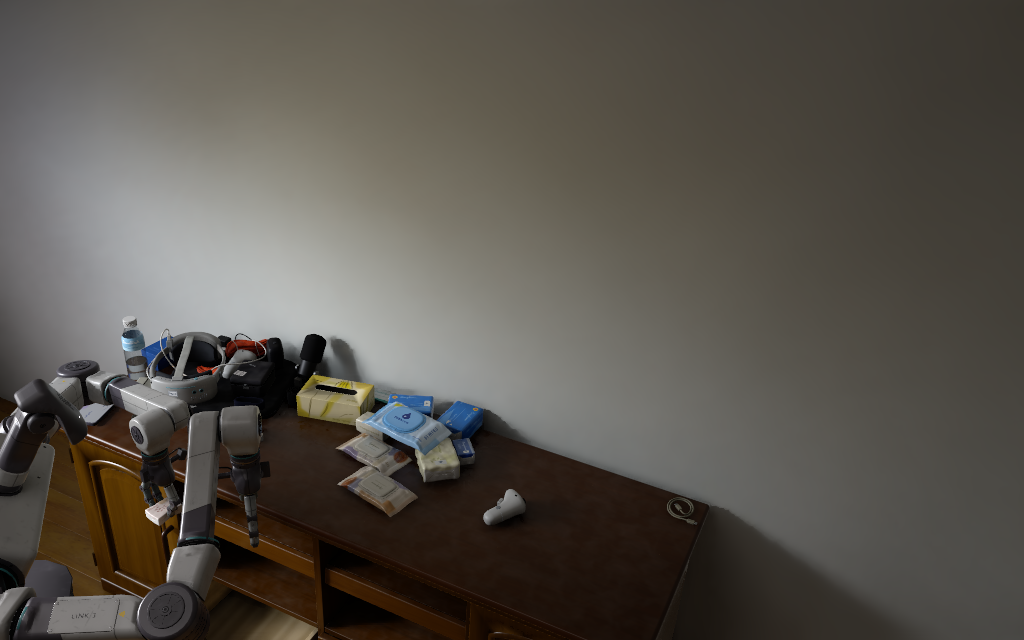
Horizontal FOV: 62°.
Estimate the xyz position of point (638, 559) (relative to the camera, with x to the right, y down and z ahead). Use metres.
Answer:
(0.303, 0.574, 2.044)

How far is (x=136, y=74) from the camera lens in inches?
99.41

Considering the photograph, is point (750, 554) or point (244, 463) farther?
point (750, 554)

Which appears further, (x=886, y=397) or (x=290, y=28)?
(x=290, y=28)

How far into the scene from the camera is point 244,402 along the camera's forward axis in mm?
2421

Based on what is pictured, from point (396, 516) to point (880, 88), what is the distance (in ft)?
4.775

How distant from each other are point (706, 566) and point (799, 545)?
0.907ft

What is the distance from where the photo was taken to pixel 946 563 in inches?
80.46

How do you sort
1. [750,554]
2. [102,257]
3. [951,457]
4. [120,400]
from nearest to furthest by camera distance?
[951,457] < [120,400] < [750,554] < [102,257]

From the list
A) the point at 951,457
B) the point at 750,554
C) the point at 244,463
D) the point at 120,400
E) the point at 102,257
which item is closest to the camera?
the point at 244,463

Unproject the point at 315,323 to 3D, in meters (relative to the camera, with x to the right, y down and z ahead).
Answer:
(-0.605, 0.011, 2.627)

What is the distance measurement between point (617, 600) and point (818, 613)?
0.681 meters

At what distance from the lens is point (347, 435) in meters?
2.404

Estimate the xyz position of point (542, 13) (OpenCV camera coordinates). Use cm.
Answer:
(6.9, -68.9, 191.9)

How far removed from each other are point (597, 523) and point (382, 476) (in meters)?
0.565

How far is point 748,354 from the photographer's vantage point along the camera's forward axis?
6.704 feet

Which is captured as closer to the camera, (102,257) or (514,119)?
(514,119)

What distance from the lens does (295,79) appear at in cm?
228.5

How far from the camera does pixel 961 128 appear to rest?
65.13 inches

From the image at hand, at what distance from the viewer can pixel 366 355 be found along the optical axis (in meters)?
2.589

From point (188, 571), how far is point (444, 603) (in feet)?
2.606

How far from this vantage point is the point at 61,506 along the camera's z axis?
3.054 metres

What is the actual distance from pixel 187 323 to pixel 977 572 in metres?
2.437
